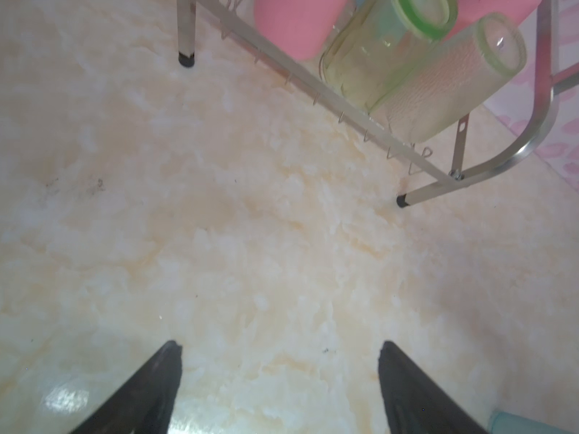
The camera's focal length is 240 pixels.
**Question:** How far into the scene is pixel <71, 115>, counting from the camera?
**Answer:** About 20.4 centimeters

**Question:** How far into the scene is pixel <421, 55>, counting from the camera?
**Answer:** About 21.1 centimeters

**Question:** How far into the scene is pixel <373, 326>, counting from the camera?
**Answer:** About 29.0 centimeters

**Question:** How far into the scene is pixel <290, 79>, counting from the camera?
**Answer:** About 30.6 centimeters

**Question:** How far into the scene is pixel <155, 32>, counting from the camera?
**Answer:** About 24.7 centimeters

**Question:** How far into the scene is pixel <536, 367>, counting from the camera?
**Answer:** About 39.2 centimeters

